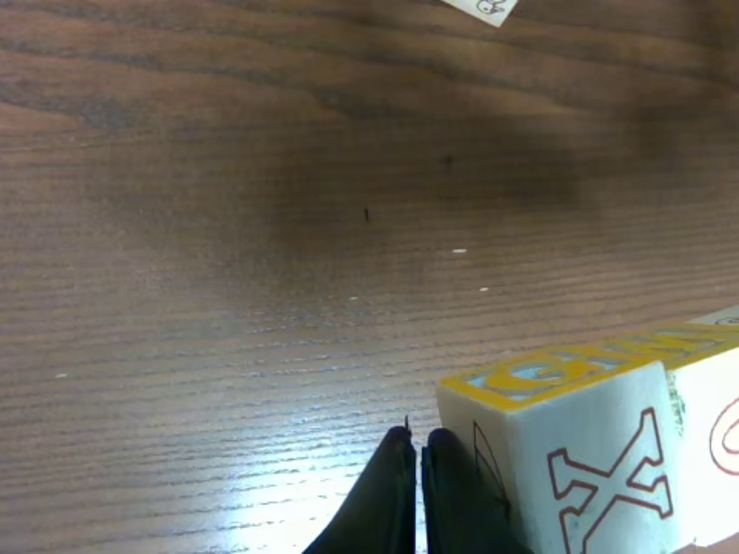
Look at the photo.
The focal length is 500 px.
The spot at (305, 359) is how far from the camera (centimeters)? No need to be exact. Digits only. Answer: 18
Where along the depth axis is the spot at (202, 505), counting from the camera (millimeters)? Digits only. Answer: 182
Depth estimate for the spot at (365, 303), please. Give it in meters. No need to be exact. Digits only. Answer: 0.19
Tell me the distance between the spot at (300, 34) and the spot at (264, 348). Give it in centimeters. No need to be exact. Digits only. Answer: 11
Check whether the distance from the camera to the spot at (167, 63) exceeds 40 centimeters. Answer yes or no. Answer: no
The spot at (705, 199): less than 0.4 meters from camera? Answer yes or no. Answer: yes
